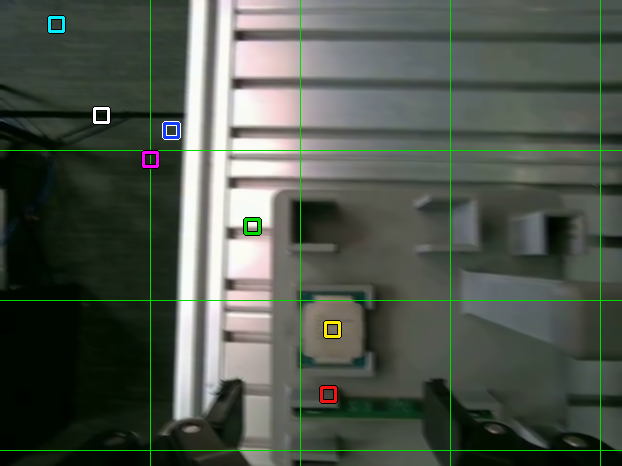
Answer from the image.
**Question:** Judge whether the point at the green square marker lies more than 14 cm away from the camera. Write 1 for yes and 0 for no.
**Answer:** 1

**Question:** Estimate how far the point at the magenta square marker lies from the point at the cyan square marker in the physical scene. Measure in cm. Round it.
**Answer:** My estimate is 55 cm.

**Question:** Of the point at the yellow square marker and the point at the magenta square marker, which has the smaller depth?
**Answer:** The point at the yellow square marker is closest.

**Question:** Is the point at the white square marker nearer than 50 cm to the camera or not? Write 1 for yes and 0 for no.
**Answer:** 0

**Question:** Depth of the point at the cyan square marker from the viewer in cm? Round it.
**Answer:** It's about 123 cm away.

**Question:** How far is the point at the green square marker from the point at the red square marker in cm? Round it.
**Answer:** Around 14 cm, point to point.

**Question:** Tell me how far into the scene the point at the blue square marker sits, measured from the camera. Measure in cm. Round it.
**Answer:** The camera is 118 cm from the point at the blue square marker.

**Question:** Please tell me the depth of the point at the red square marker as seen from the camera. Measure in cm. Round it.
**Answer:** 27 cm, roughly.

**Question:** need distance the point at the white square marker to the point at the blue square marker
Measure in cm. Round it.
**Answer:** That's roughly 21 cm.

